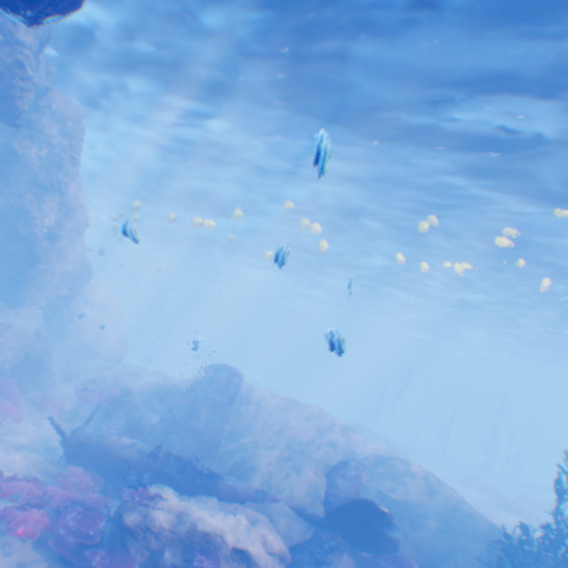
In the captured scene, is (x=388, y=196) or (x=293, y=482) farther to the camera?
(x=388, y=196)

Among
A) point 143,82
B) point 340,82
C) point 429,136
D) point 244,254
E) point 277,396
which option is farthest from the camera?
point 244,254

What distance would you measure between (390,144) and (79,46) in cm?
1079

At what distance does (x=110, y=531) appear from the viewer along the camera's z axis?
39.0ft

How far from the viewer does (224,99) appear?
57.8 ft

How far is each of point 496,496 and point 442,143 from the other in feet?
87.5

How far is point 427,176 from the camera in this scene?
1951cm

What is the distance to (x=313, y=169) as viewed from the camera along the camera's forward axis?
71.0ft

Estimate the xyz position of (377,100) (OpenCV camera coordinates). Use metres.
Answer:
(2.58, -5.20, 15.48)

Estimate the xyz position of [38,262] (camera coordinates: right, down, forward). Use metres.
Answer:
(-11.01, -0.94, 21.35)

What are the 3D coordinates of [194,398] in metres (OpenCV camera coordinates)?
(-3.55, 4.51, 18.96)

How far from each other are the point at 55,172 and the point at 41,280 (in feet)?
17.0

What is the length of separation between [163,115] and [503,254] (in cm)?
1717

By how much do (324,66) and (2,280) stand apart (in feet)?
55.5

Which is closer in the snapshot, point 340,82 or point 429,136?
point 340,82

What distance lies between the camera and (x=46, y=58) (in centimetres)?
1792

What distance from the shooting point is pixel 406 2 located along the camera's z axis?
11.6 meters

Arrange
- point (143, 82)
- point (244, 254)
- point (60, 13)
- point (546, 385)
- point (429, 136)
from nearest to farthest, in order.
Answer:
point (60, 13)
point (429, 136)
point (143, 82)
point (244, 254)
point (546, 385)

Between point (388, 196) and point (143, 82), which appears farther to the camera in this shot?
point (388, 196)

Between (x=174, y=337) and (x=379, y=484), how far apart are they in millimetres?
47095

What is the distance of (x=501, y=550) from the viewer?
12807 mm

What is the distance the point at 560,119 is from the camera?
1431 cm

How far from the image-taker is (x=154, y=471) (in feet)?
46.8
